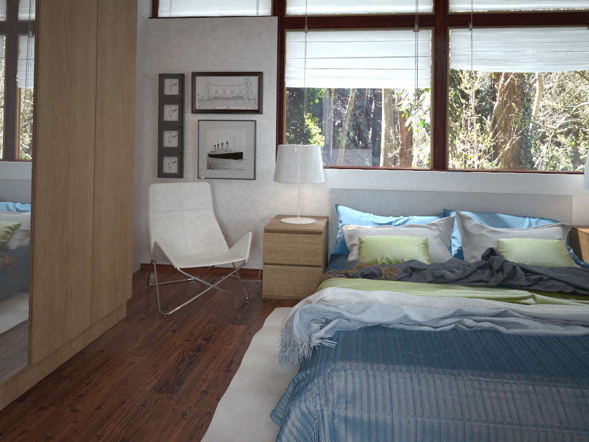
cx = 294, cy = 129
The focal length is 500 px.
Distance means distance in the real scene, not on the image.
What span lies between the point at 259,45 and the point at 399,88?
1.25 metres

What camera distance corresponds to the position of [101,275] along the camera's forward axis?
2.55m

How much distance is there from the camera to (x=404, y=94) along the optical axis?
4.24 metres

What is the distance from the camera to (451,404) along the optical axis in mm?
1752

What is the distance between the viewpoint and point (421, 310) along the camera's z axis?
2.36m

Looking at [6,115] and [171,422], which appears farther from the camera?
[171,422]

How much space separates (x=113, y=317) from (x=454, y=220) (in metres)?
2.49

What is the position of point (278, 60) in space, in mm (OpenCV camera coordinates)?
(-139, -588, 4269)

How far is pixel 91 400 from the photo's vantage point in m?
2.20

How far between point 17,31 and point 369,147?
116 inches

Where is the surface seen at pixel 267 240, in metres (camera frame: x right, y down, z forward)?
(-0.20, 0.79, 3.59)

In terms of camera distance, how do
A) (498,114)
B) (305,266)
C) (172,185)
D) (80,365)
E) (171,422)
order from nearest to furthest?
(171,422) → (80,365) → (305,266) → (172,185) → (498,114)

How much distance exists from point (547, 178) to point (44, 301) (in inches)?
141

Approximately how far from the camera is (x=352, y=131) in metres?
4.30

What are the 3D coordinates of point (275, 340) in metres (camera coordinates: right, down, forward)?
(-0.10, 1.18, 2.81)

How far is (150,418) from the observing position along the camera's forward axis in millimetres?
2063

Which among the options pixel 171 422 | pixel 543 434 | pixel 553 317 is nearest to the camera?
pixel 543 434

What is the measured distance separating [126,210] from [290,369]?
1.22m

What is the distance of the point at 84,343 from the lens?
8.07 feet

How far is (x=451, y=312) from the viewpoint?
2.29 meters

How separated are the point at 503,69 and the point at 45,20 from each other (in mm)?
3408

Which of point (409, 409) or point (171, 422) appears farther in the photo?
point (171, 422)

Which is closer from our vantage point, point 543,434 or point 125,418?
point 543,434
